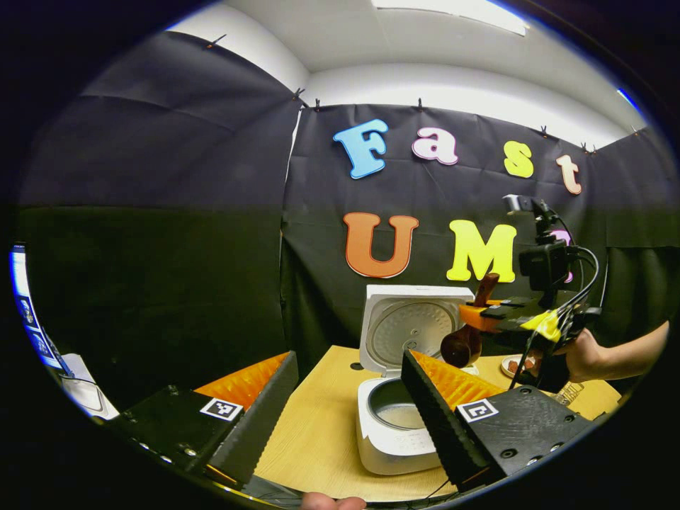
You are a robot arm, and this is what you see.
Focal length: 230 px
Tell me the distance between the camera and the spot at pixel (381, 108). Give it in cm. 88.0 cm.
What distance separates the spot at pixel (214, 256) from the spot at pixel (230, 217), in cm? 16.0 cm.
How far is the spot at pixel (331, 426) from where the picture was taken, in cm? 36.4 cm.
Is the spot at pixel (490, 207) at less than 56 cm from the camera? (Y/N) N.
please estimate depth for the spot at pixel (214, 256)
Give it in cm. 68.3 cm.
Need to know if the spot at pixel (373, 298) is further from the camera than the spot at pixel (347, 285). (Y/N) N.
